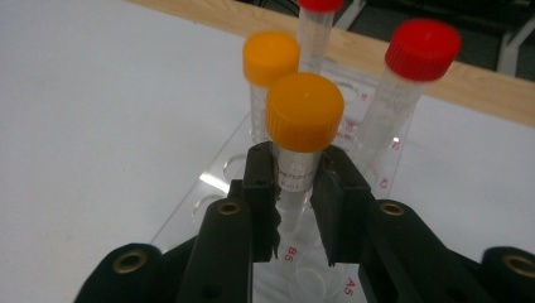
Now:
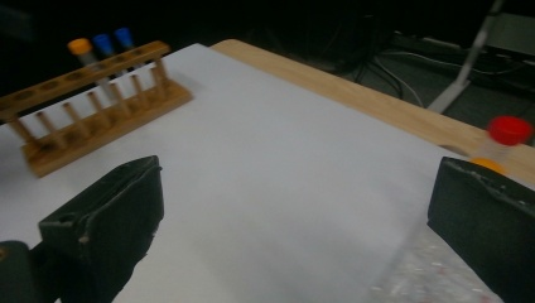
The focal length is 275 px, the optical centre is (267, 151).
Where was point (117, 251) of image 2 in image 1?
on the gripper
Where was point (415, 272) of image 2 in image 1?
hidden
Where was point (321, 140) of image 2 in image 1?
[155, 70]
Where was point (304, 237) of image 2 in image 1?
[117, 206]
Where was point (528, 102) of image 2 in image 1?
[414, 18]
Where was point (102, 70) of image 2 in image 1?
out of view
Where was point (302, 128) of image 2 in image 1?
[131, 57]
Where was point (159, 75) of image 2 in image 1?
out of view
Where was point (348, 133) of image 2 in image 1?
[193, 55]
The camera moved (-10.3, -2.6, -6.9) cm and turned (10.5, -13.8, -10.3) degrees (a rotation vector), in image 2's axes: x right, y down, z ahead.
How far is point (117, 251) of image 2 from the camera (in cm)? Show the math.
Same point in image 1: it moves with the camera, so can't triangulate
Depth: about 6.6 cm
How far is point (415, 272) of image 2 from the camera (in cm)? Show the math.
Same point in image 1: hidden, so can't triangulate
Depth: about 23.8 cm
